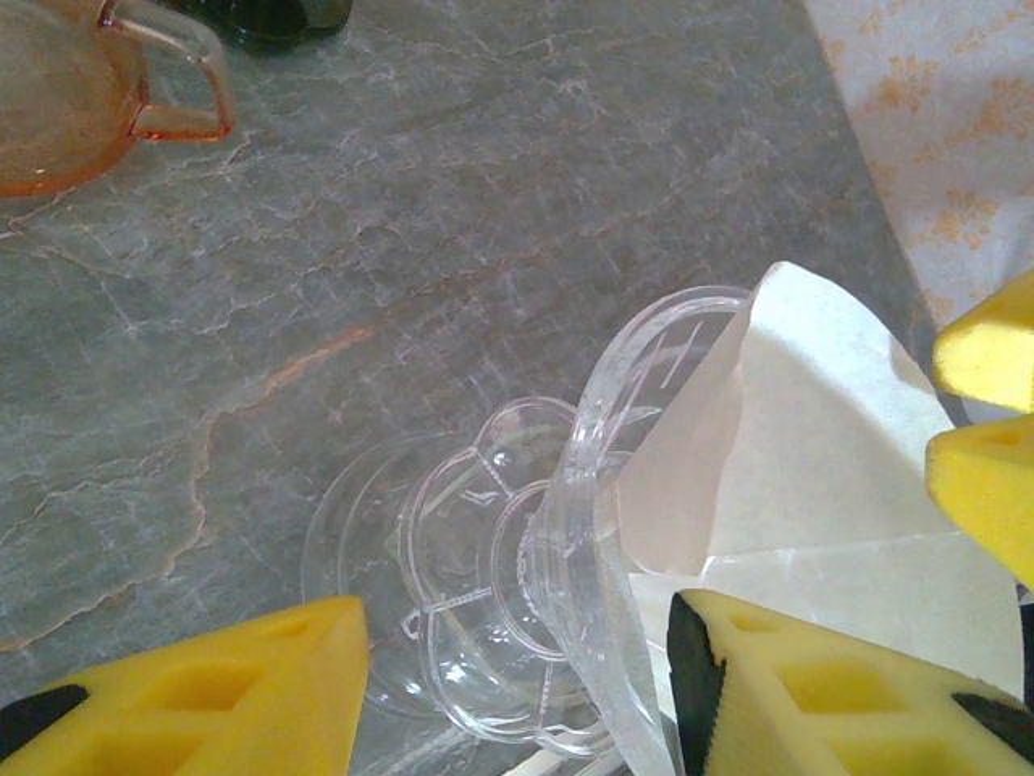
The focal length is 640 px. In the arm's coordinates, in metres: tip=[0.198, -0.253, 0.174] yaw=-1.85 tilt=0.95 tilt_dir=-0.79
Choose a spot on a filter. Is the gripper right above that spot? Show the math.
Filter: at (808, 437)
Spot straight below the gripper: (261, 618)
Offset right in the picture ≈ 0.081 m
Offset up in the picture ≈ 0.040 m
Picture right, in the arm's axes = (cos(yaw), sin(yaw)) = (cos(-1.85), sin(-1.85)) = (-0.276, -0.961)
Picture up, in the arm's axes = (-sin(yaw), cos(yaw)) = (0.961, -0.276)
Move = offset right · picture right + offset up · picture up = 0.081 · (-0.276, -0.961) + 0.040 · (0.961, -0.276) = (0.016, -0.089) m
Goal = tip + move = (0.198, -0.253) + (0.016, -0.089) = (0.214, -0.342) m
Length of the move = √(0.016² + (-0.089)²) = 0.090 m
Lined up (within 0.02 m)? 0.090 ≥ 0.02, so no
